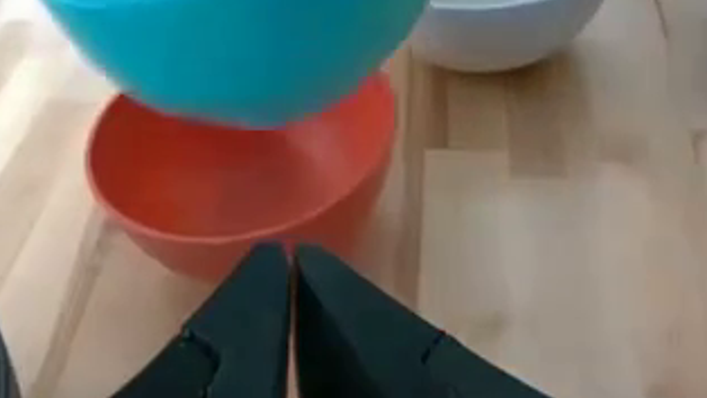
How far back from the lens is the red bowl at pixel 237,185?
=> approximately 39.6cm
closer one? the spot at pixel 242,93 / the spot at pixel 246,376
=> the spot at pixel 246,376
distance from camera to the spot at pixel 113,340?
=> approximately 34.5cm
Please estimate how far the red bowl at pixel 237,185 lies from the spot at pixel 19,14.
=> approximately 31.8cm
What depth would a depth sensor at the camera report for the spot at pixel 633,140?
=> approximately 40.8cm
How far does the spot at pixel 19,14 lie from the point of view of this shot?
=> approximately 57.2cm
